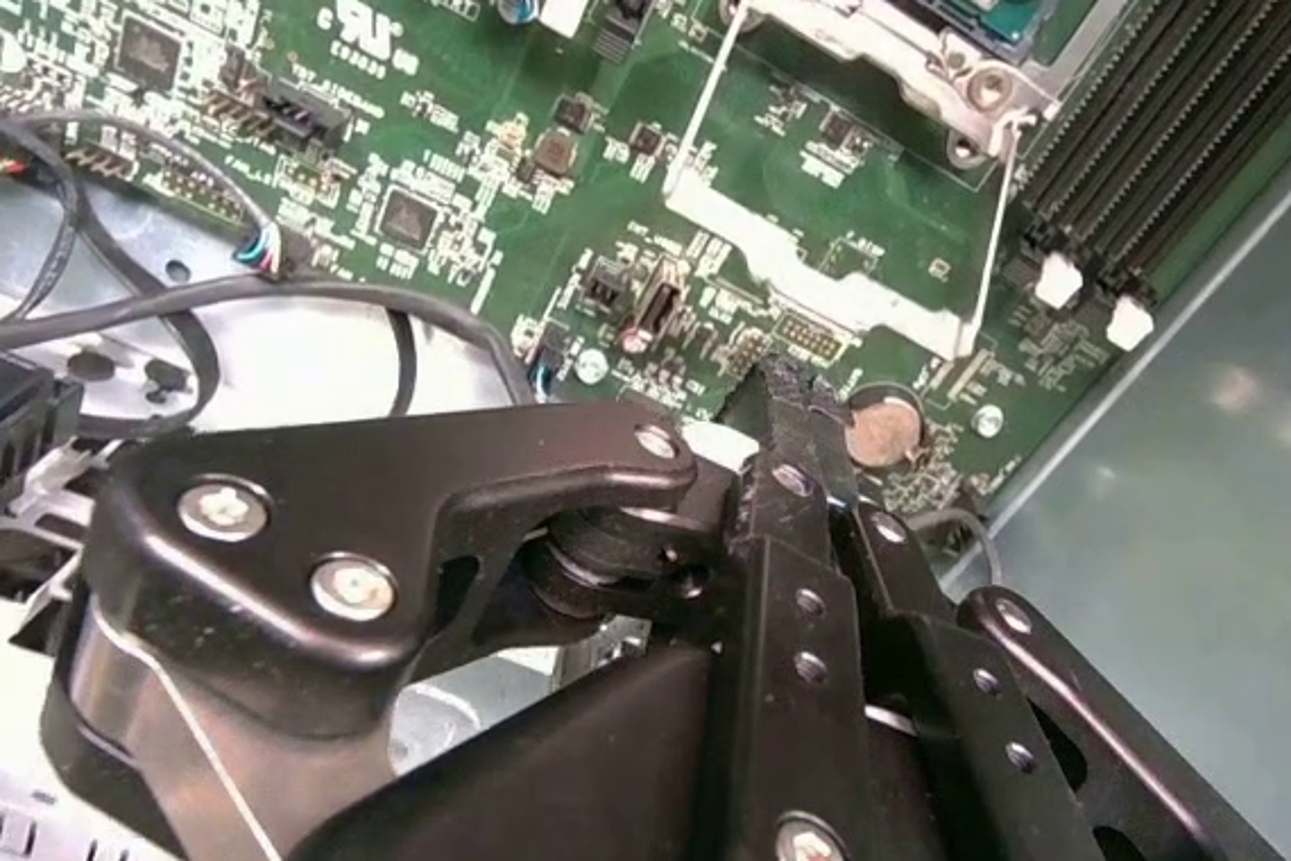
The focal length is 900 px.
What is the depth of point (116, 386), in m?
0.235
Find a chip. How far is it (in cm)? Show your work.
Pixel: (148, 55)
Edge pixels: (136, 82), (158, 29)
Size in the image = √((158 - 136)² + (82 - 29)²) = 57 px
True size ≈ 1.2 cm
Depth = focal length · true size / size in the image = 900 · 1.2 / 57 = 18.9 cm
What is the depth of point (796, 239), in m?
0.204
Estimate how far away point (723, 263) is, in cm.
20.7
